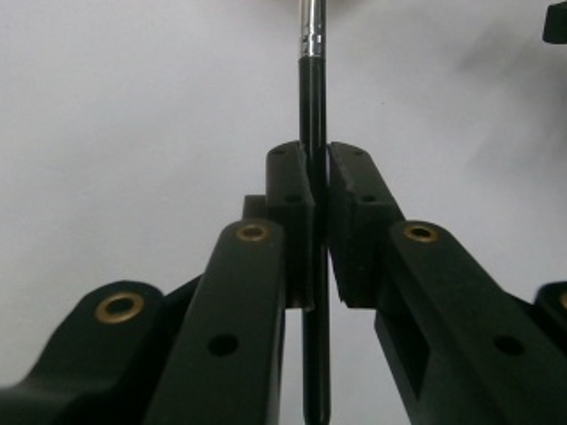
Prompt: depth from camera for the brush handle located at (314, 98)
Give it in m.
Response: The camera is 0.113 m from the brush handle located at (314, 98).

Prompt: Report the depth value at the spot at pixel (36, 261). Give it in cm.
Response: 18.1 cm.

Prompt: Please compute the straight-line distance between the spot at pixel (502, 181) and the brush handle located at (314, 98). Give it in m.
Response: My estimate is 0.193 m.

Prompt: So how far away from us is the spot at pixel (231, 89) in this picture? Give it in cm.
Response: 24.5 cm or so.

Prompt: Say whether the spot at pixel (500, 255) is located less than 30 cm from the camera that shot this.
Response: yes

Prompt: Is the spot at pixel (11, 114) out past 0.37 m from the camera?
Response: no

